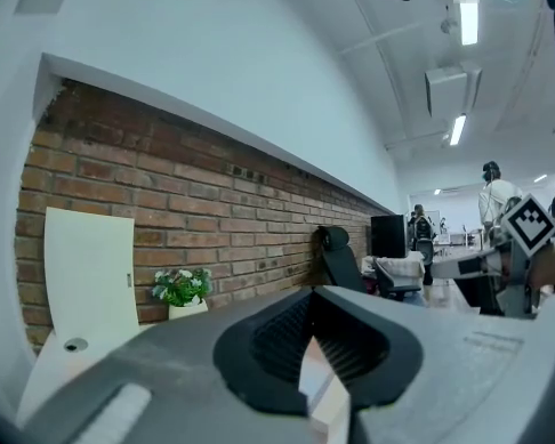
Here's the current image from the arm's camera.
- Distance of the spot at pixel (334, 38) from the lens (cm)?
- From the viewpoint of this photo, the spot at pixel (334, 38) is 119.7 cm away.
- Distance of the spot at pixel (247, 256) from the lens (cm)?
- From the viewpoint of this photo, the spot at pixel (247, 256) is 74.7 cm away.
- Distance of the spot at pixel (377, 202) from the lens (cm)?
- From the viewpoint of this photo, the spot at pixel (377, 202) is 187.4 cm away.
